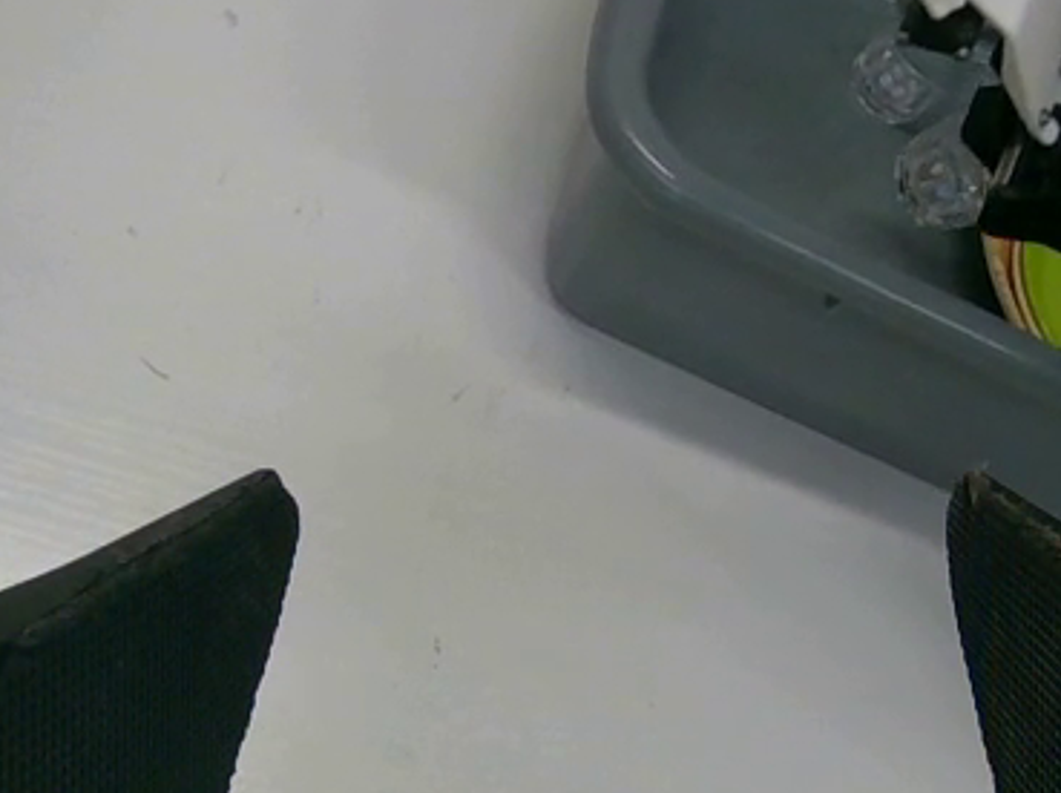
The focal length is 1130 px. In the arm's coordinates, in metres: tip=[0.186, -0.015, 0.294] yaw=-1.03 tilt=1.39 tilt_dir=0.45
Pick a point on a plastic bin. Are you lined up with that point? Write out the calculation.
Plastic bin: at (731, 234)
Going straight down, the gripper lands at: (253, 759)
Gap right in the image ≈ 0.105 m
Gap up in the image ≈ 0.159 m
Image right, in the arm's axes = (cos(yaw), sin(yaw)) = (cos(-1.03), sin(-1.03)) = (0.515, -0.857)
Image up, in the arm's axes = (-sin(yaw), cos(yaw)) = (0.857, 0.515)
Move = gap right * image right + gap up * image up = 0.105 * (0.515, -0.857) + 0.159 * (0.857, 0.515) = (0.190, -0.008) m
Goal = tip + move = (0.186, -0.015) + (0.190, -0.008) = (0.376, -0.023) m
Distance to move = sqrt(0.190^2 + (-0.008)^2) = 0.190 m
Lined up (within 0.02 m)? 0.190 >= 0.02, so no
